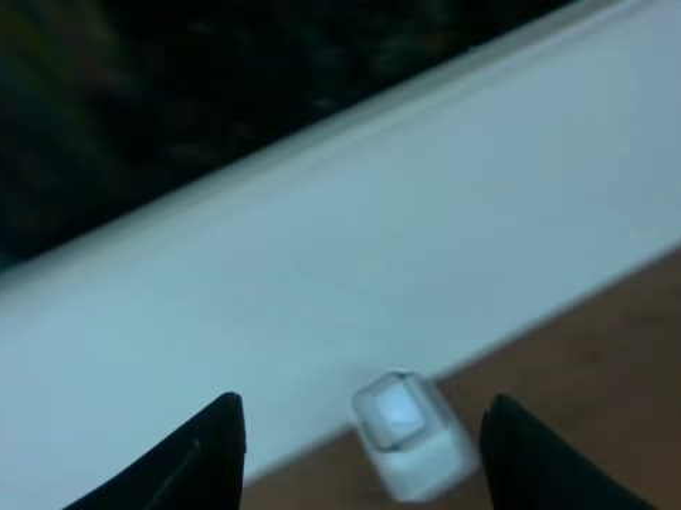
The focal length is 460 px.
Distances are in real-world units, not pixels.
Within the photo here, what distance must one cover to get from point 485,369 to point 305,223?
12.99 inches

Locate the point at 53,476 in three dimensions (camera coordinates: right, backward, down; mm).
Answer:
(-342, -559, 265)

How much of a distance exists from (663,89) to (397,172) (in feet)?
1.11

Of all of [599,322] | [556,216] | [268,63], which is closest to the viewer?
[268,63]

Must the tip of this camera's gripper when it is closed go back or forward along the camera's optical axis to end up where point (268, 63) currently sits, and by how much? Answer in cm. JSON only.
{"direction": "forward", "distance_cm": 36.0}

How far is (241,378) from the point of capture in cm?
56.1

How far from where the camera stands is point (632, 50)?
495 mm

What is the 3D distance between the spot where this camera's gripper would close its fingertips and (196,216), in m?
0.41

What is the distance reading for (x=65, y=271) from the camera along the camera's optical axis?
46.8 centimetres

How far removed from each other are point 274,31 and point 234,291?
268 mm

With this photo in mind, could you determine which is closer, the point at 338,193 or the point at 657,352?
the point at 338,193

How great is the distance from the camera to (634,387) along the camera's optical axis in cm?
51.5

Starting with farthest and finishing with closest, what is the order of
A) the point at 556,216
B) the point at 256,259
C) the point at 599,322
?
1. the point at 599,322
2. the point at 556,216
3. the point at 256,259

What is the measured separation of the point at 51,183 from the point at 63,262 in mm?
79

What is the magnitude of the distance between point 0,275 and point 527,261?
591 millimetres

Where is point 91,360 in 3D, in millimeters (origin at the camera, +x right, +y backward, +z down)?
(-269, -507, 115)

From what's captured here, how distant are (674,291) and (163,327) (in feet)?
2.14

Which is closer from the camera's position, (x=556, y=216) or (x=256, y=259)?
(x=256, y=259)

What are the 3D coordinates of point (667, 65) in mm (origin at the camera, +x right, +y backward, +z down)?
(379, -513, -220)

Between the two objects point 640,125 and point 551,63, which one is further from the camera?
point 640,125

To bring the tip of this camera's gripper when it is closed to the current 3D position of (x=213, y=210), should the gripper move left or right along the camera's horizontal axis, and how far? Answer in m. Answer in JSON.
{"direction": "left", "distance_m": 0.131}

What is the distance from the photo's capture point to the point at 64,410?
1.724 feet

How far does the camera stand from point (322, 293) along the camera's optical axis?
0.54 metres

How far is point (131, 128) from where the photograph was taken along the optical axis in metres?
0.45

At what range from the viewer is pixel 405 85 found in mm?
493

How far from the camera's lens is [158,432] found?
56.7 centimetres

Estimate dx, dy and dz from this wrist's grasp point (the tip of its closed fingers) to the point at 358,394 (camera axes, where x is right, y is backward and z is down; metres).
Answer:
(0.021, -0.515, 0.151)
